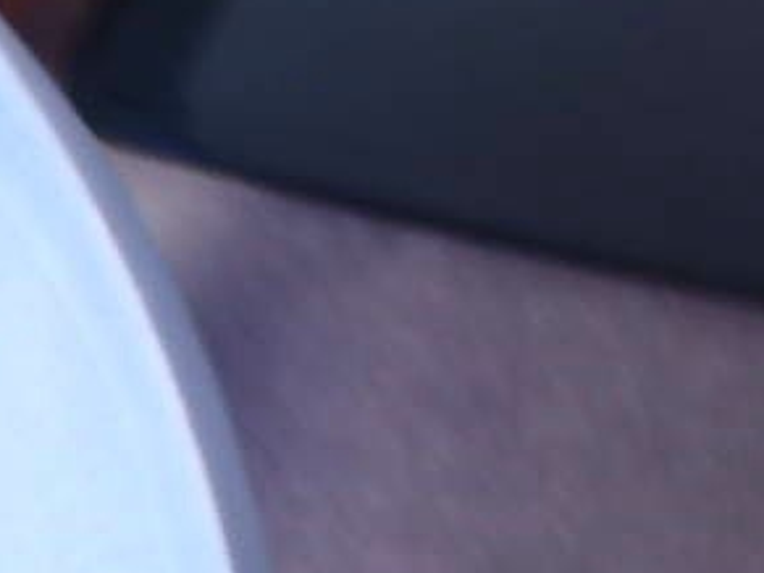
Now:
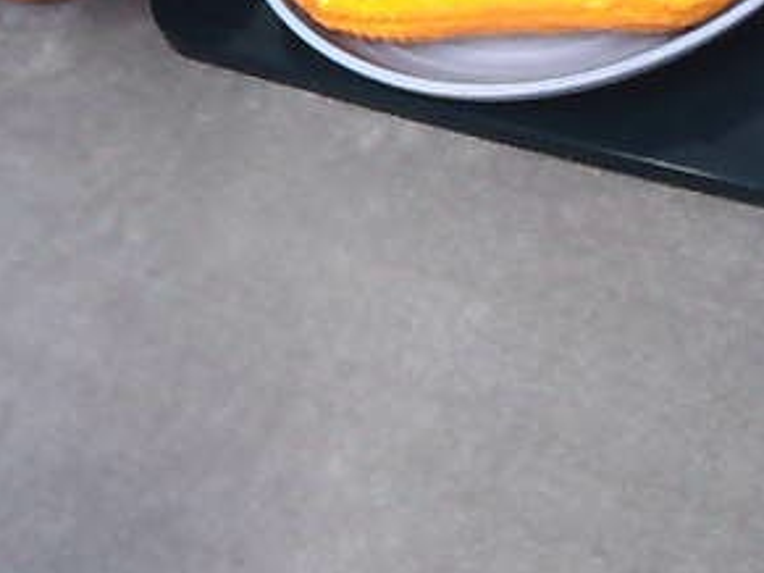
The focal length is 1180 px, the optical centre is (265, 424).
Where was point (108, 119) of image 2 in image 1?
hidden
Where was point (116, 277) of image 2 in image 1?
hidden
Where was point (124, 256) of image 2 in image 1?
hidden
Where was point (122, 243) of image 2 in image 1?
hidden
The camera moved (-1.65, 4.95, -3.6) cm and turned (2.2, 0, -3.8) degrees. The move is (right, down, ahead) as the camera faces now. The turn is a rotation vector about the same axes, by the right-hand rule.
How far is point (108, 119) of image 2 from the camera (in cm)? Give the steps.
Match in image 1: hidden, so can't triangulate
Estimated depth ≈ 40.7 cm
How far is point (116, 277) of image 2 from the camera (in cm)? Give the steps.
Match in image 1: hidden, so can't triangulate
Estimated depth ≈ 38.4 cm
